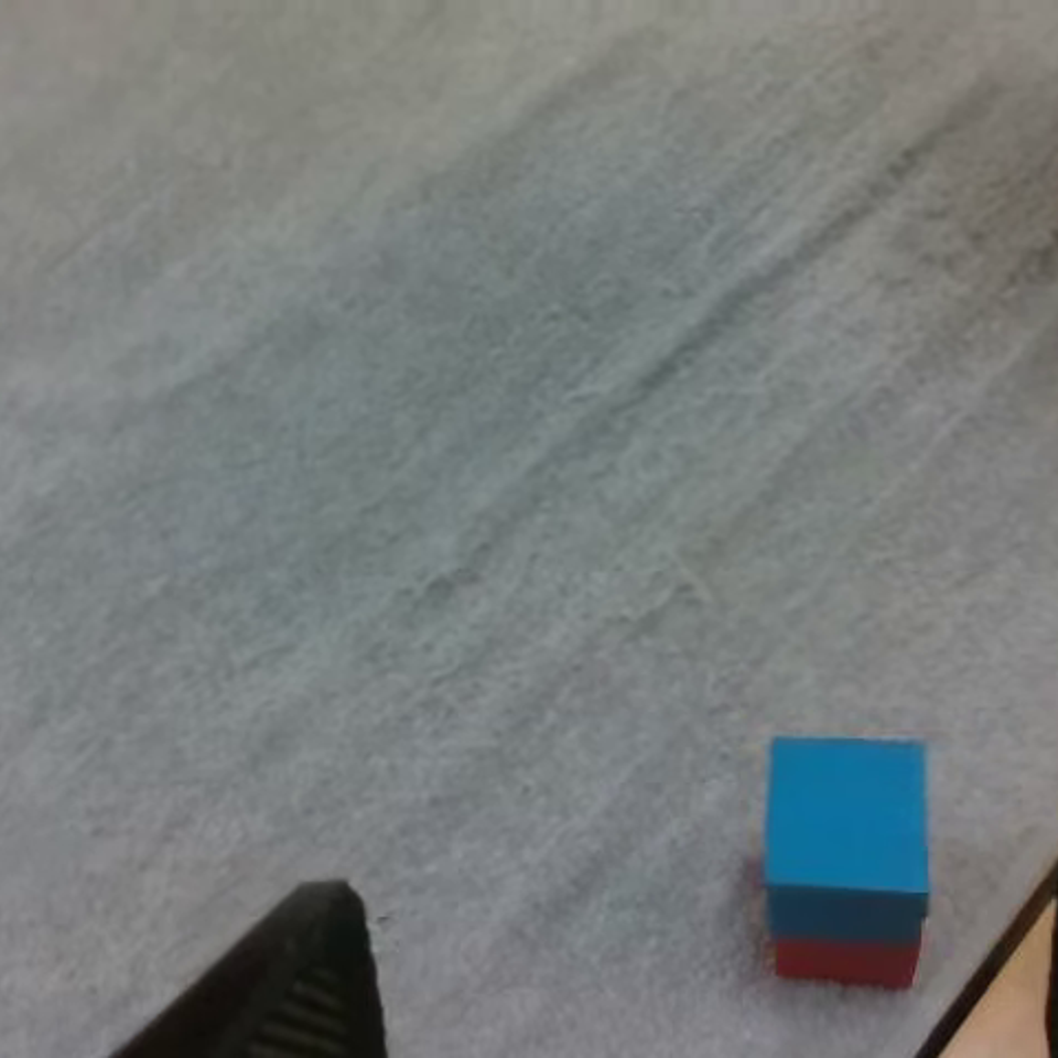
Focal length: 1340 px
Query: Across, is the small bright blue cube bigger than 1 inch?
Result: yes
